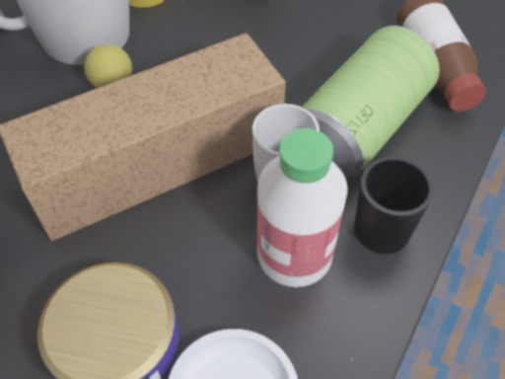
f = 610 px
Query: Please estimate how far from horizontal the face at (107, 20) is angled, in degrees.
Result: 85 deg
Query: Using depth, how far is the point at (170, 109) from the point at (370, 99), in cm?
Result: 14.5 centimeters
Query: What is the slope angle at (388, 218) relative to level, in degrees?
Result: 89 deg
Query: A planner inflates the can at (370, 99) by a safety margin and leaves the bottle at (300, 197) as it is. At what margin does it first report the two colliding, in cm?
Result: 4.2 centimeters
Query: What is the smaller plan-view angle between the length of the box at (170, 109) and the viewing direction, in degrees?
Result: 62 deg
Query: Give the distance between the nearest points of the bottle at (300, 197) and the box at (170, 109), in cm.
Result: 6.7 centimeters
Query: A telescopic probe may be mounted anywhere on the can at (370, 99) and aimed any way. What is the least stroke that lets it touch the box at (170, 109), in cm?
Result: 1.0 centimeters
